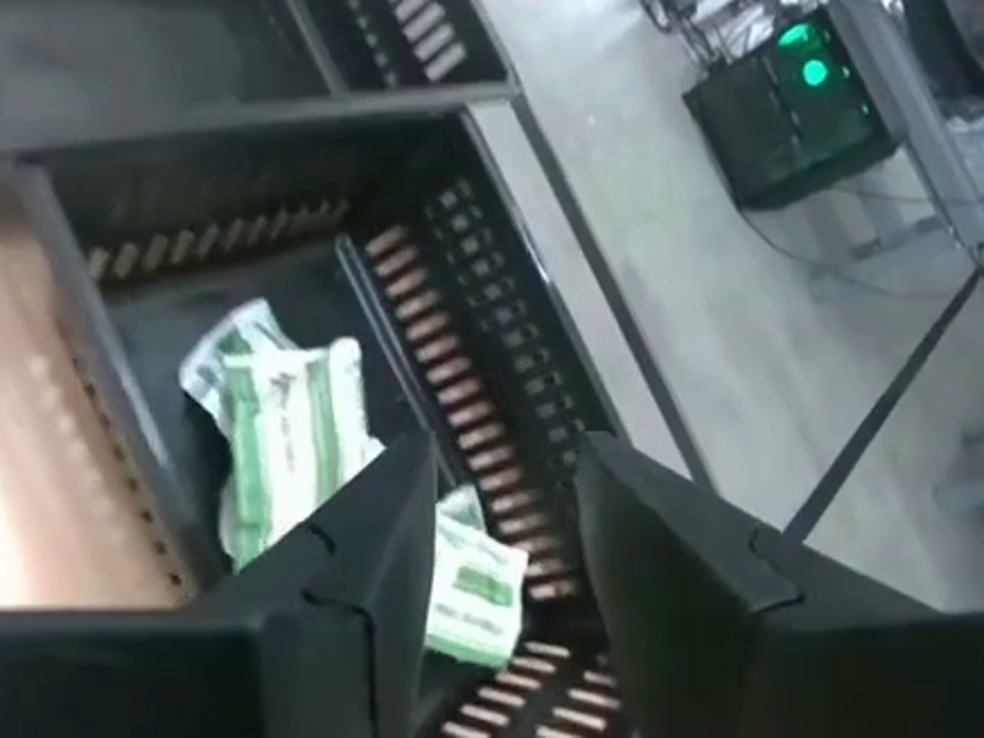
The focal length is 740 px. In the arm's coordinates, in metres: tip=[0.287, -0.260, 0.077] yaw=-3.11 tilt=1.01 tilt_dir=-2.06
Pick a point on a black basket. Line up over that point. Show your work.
Black basket: at (34, 37)
Where the gripper would land: (252, 544)
Error right in the image ≈ -0.073 m
Error up in the image ≈ 0.112 m
Image right, in the arm's axes = (cos(yaw), sin(yaw)) = (cos(-3.11), sin(-3.11)) = (-1.000, -0.032)
Image up, in the arm's axes = (-sin(yaw), cos(yaw)) = (0.032, -1.000)
Move = error right × image right + error up × image up = -0.073 × (-1.000, -0.032) + 0.112 × (0.032, -1.000) = (0.077, -0.110) m
New position = tip + move = (0.287, -0.260) + (0.077, -0.110) = (0.364, -0.370) m
Distance to move = √(0.077² + (-0.110)²) = 0.134 m
Already lined up (within 0.02 m)? 0.134 ≥ 0.02, so no
